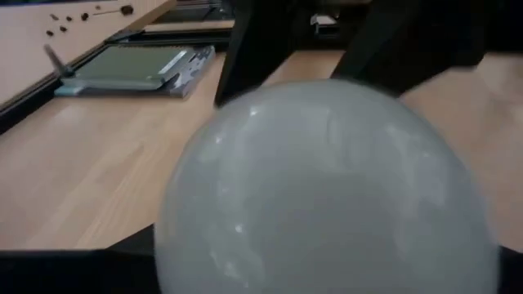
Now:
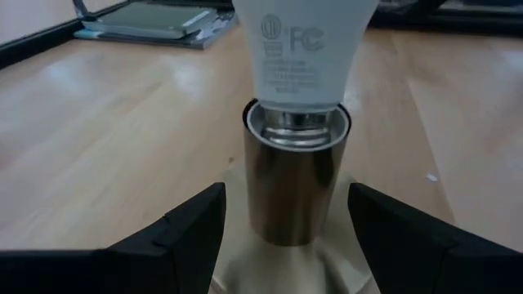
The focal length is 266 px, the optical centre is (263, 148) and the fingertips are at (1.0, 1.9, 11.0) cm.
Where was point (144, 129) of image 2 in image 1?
[132, 206]
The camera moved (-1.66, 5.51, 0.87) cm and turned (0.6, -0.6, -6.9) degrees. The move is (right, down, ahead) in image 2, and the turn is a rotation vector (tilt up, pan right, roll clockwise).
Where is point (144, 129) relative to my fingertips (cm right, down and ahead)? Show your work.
Same point in image 1: (132, 206)
Lens distortion: small
With the camera's turn undone = (132, 206) rotated by (-0.6, 0.6, 6.9) degrees = (129, 193)
Parallax in y = 193 - 129 = 64 px
Pixels from centre = 193 - 148 = 45 px
Depth = (focal length · move down - pixels from centre · move ahead) / parallax = (266 · 5.51 - 45 · 0.87) / 64 = (1465.66 - 39.15) / 64 = 1426.51 / 64 = 22.3 cm
Right of the camera = (x - centre x) · depth / focal length = (144 - 263) · 22.3 / 266 = -10.0 cm
Down from the camera = (y - centre y) · depth / focal length = (129 - 148) · 22.3 / 266 = -1.6 cm
Offset = (right, down, depth) - fingertips = (-10.0, -1.6, 22.3) - (1.0, 1.9, 11.0) = (-11.0, -3.5, 11.3) cm
Between the fingers? no
